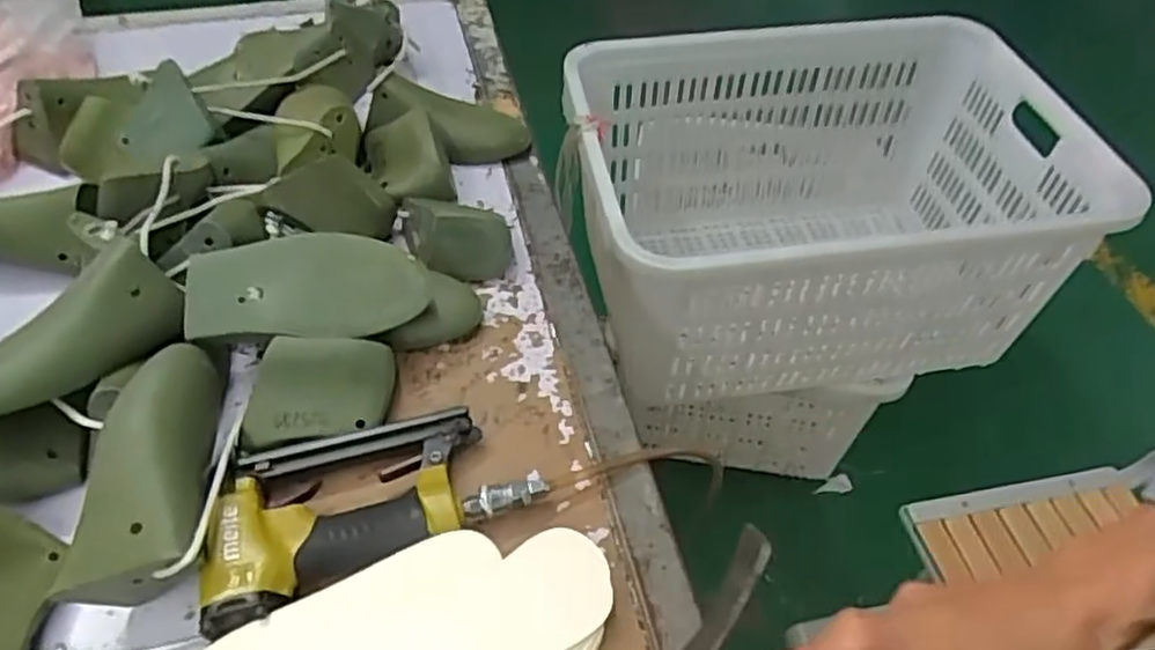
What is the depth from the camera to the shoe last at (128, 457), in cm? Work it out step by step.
Edge pixels: (188, 343), (108, 604)
Physical size across the view ≈ 18.2 cm
Size in the image = √((188 − 108)² + (604 − 343)²) = 273 px
Focal length ≈ 790 px
Depth = focal length × physical size ÷ size in the image = 790 × 18.2 ÷ 273 = 52.7 cm
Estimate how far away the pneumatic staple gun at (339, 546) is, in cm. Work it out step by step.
Edge pixels: (200, 634), (549, 484)
Physical size across the view ≈ 27.1 cm
Size in the image = √((549 − 200)² + (634 − 484)²) = 380 px
Depth = focal length × physical size ÷ size in the image = 790 × 27.1 ÷ 380 = 56.3 cm
